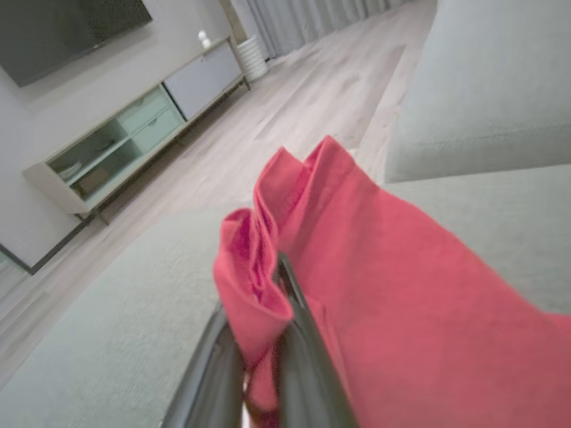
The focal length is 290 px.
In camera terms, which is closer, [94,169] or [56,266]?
[56,266]

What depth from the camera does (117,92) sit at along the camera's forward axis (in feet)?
7.102

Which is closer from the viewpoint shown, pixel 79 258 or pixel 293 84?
pixel 79 258

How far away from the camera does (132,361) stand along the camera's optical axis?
10.24 inches

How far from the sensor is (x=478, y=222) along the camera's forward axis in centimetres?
23.6

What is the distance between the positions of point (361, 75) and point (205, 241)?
1748mm

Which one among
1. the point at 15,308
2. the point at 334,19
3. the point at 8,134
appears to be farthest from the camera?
the point at 334,19

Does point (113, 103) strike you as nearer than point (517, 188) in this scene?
No

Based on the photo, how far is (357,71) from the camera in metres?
1.928

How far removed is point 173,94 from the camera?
7.082 ft

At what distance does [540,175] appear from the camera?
0.266m

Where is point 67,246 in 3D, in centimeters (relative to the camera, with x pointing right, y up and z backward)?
(-144.5, -21.4, -179.8)

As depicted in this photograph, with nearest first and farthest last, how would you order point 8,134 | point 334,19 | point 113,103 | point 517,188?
point 517,188
point 8,134
point 113,103
point 334,19

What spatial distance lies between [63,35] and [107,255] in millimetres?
1510

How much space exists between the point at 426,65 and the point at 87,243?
6.285ft

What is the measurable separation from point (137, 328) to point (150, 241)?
21.5 cm

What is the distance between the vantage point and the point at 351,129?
133.5cm

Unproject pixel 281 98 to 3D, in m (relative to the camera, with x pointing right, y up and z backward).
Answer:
(-0.038, 0.829, -2.195)

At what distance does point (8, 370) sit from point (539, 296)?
1679mm

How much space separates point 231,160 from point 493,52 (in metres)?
1.369

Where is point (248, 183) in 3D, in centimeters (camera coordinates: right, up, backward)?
(-17.1, 14.1, -136.1)

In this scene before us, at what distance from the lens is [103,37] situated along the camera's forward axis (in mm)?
2018

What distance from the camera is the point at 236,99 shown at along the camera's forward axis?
288.8cm
